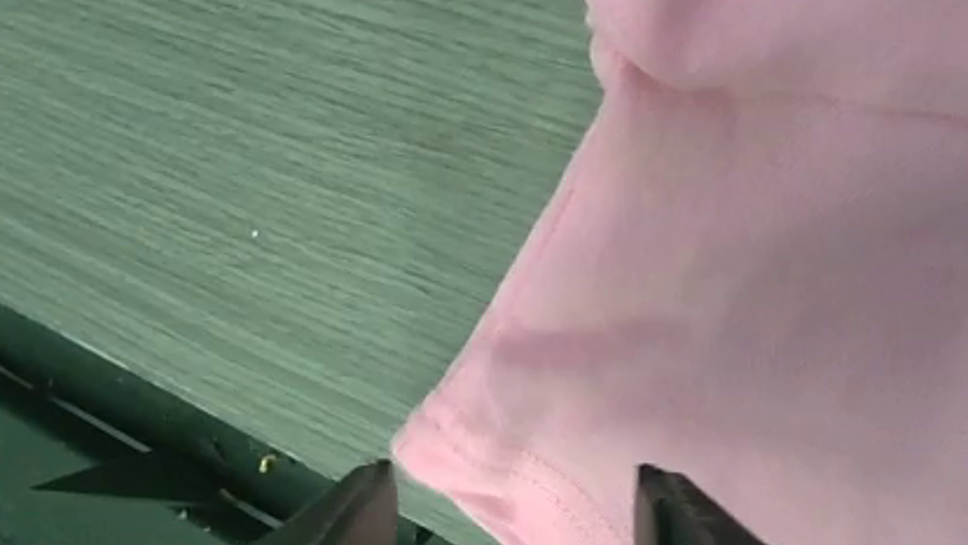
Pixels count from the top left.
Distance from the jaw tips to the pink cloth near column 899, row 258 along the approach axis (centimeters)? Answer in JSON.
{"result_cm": 2.1}
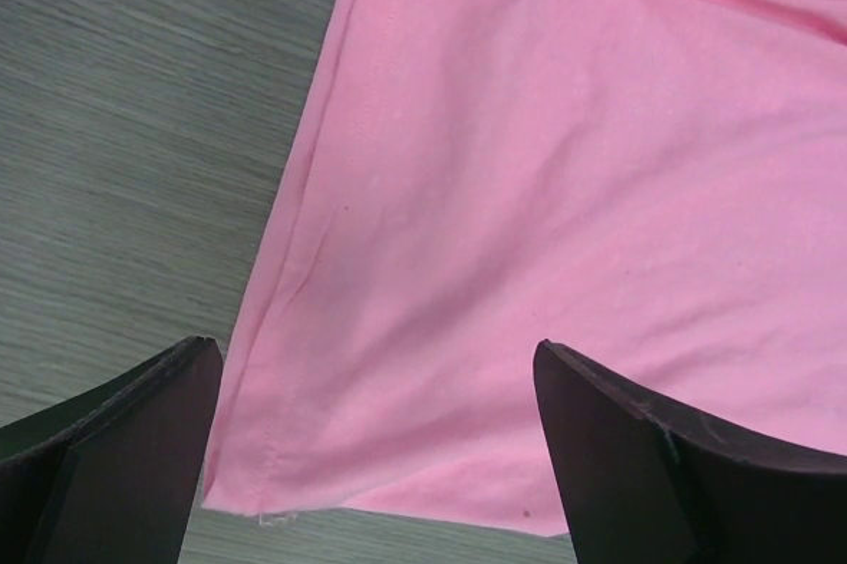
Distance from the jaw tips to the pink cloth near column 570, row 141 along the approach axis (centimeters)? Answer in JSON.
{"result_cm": 11.7}
